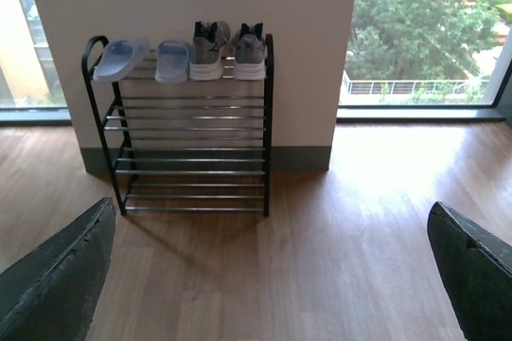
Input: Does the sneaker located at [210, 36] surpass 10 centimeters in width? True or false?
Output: false
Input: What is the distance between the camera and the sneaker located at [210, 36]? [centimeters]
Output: 94.5
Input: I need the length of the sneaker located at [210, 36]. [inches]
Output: 5.8
